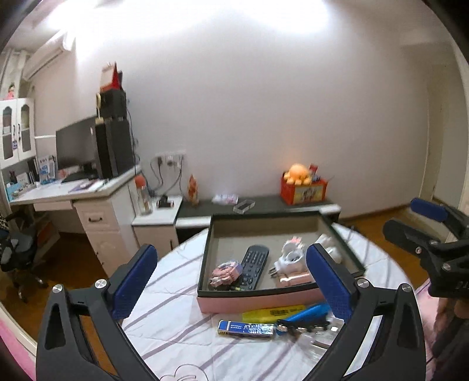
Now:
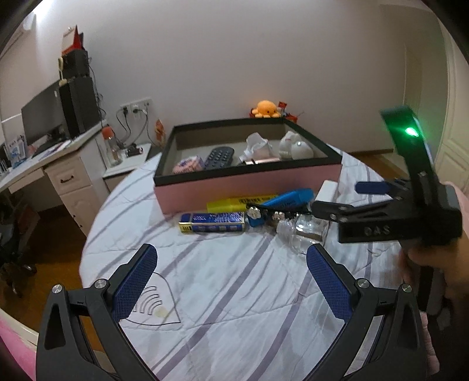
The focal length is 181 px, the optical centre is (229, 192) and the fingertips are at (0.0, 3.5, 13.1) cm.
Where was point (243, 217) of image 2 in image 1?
[272, 328]
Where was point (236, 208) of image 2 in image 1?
[267, 320]
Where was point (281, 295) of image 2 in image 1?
out of view
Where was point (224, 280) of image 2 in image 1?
[250, 377]
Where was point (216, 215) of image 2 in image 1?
[250, 326]
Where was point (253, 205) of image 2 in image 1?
[282, 322]
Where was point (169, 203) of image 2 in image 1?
[209, 308]
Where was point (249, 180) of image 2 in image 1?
[280, 298]
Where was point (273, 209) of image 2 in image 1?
[297, 325]
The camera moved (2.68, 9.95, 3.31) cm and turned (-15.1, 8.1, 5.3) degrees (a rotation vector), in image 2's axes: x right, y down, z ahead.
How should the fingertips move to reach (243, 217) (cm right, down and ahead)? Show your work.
Match in image 1: (272, 328)
Lens distortion: too large to triangulate
Depth: about 21.0 cm
Right of the camera = (x - centre x) * depth / focal length = (243 - 229) * 21.0 / 181 = 1.6 cm
Down from the camera = (y - centre y) * depth / focal length = (217 - 192) * 21.0 / 181 = 2.9 cm
From the fingertips = (right, down, depth) - fingertips = (1.6, 2.9, 21.0) - (0.0, 3.5, 13.1) = (1.6, -0.6, 7.9) cm
Between the fingers? no
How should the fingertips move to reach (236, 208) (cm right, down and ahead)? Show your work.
Match in image 1: (267, 320)
Lens distortion: too large to triangulate
Depth: about 22.5 cm
Right of the camera = (x - centre x) * depth / focal length = (236 - 229) * 22.5 / 181 = 0.9 cm
Down from the camera = (y - centre y) * depth / focal length = (208 - 192) * 22.5 / 181 = 2.0 cm
From the fingertips = (right, down, depth) - fingertips = (0.9, 2.0, 22.5) - (0.0, 3.5, 13.1) = (0.9, -1.5, 9.4) cm
Between the fingers? no
